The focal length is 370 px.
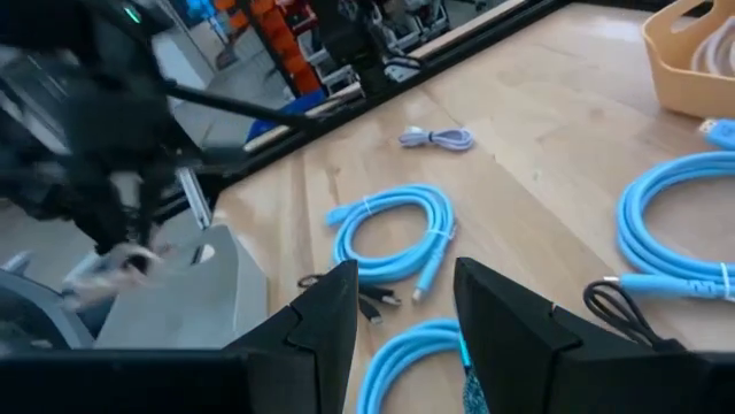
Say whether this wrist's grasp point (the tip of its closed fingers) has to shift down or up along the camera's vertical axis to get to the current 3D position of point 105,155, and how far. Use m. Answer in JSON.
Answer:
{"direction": "up", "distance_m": 0.056}

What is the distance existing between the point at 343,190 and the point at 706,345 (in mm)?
393

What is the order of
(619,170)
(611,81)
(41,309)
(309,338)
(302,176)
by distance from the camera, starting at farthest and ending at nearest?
1. (41,309)
2. (302,176)
3. (611,81)
4. (619,170)
5. (309,338)

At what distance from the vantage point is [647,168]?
0.315 m

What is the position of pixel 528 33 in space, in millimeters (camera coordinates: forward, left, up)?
(621, -271, 296)

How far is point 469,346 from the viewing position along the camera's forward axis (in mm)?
94

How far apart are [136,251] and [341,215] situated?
8.56 inches

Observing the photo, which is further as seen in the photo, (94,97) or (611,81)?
(611,81)

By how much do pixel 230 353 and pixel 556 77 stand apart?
21.71 inches

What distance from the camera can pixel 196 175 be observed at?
26.80 inches

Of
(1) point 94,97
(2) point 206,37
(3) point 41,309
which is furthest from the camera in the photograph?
(2) point 206,37

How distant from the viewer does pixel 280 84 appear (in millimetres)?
2696

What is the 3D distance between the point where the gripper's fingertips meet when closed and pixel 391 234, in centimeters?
29.3

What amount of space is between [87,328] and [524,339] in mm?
1396

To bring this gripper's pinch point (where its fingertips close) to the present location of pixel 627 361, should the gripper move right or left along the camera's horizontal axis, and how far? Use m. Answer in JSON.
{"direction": "right", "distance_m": 0.020}

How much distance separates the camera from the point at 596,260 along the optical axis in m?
0.274

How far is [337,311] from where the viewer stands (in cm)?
7.2

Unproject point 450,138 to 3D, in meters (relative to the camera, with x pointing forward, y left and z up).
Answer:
(0.469, -0.104, 0.089)

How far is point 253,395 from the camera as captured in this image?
0.035 meters

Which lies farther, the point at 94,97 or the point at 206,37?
the point at 206,37

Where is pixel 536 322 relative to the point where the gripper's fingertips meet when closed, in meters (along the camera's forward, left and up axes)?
(-0.043, -0.020, -0.002)

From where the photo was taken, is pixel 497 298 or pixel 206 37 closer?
pixel 497 298

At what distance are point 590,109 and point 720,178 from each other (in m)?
0.153

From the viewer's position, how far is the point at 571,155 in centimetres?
36.6

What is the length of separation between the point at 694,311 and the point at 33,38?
0.449 metres

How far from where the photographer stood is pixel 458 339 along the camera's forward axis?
0.266m

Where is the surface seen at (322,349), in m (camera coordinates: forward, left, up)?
(0.060, 0.008, -0.023)
